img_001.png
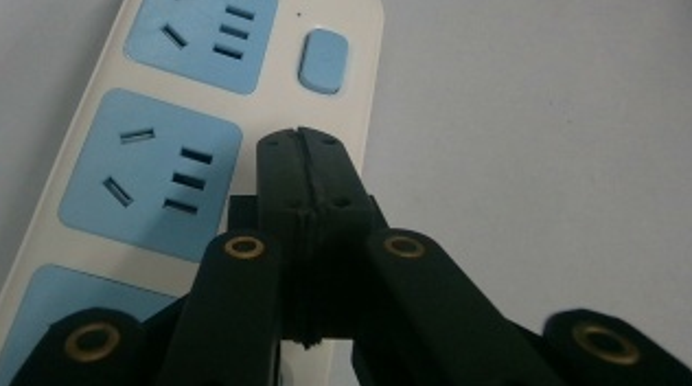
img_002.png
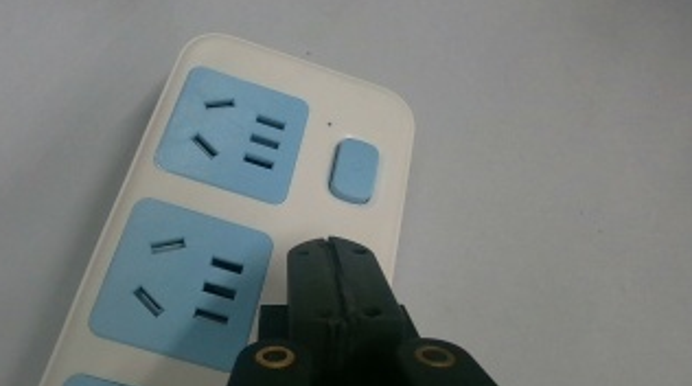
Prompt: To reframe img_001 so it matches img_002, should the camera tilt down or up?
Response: up

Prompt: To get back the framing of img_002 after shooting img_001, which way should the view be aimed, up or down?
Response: up

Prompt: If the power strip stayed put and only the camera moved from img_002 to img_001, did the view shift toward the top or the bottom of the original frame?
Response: the bottom

